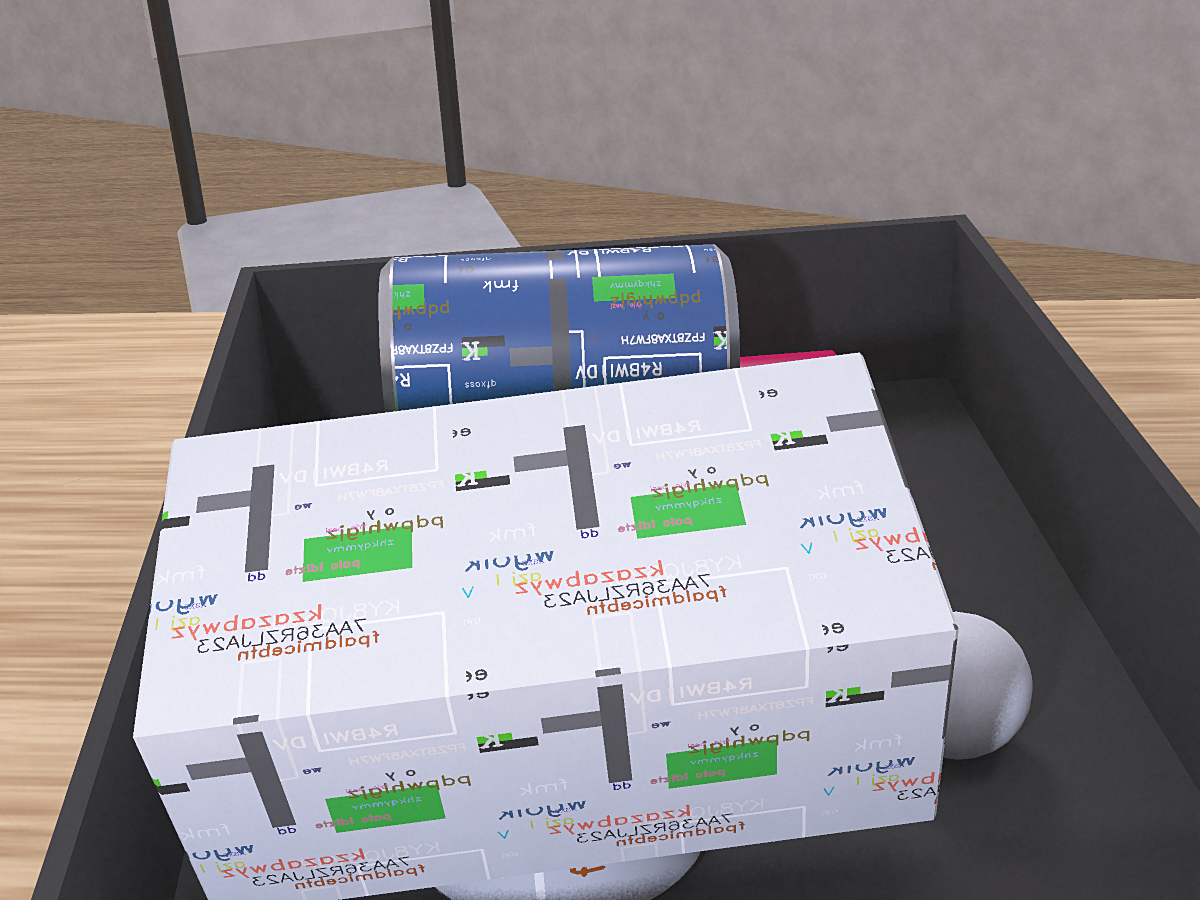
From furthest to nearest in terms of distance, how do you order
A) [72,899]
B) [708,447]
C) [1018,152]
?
[1018,152], [708,447], [72,899]

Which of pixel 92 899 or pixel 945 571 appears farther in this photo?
pixel 945 571

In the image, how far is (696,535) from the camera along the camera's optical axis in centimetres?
37.3

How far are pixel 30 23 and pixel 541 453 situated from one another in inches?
174.61

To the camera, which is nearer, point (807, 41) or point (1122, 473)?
point (1122, 473)

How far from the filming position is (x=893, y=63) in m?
3.26

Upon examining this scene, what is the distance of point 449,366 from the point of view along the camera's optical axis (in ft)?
1.76

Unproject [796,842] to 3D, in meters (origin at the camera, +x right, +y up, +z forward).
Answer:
(0.055, -0.109, 0.445)

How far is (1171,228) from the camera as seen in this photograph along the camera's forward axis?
123.47 inches

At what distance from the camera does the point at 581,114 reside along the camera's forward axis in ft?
12.04

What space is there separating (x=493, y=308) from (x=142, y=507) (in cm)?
18.9

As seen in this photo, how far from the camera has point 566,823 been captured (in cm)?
38.2

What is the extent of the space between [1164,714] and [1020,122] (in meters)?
2.89

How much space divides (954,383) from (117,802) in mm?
414

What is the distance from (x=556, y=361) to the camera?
0.54 metres

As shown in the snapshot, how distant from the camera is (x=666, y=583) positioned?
0.36 metres

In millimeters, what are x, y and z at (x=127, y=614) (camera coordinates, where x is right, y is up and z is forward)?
(-128, -44, 432)

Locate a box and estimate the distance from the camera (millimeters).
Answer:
[543, 634], 355 millimeters
